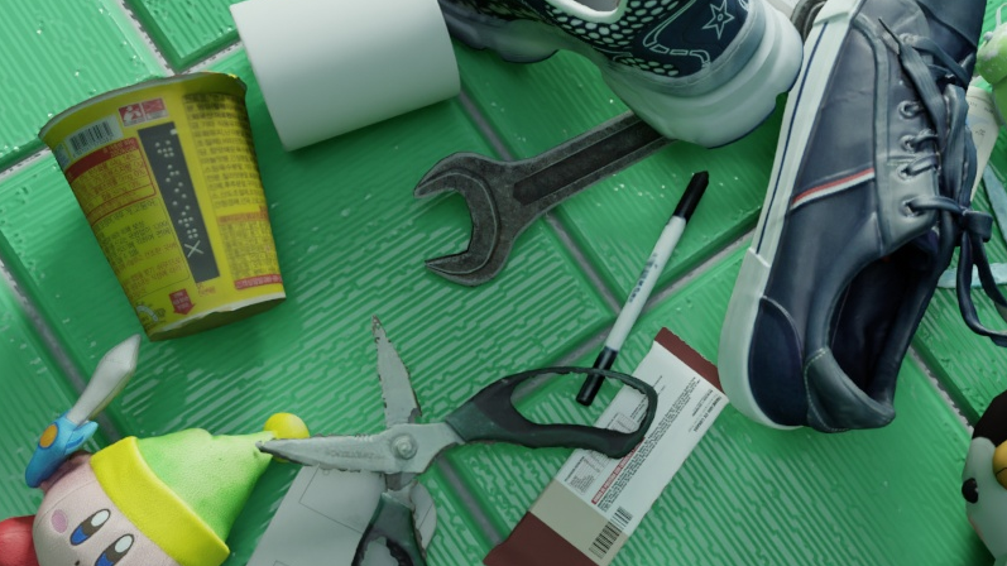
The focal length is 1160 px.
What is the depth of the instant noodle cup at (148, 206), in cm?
57.6
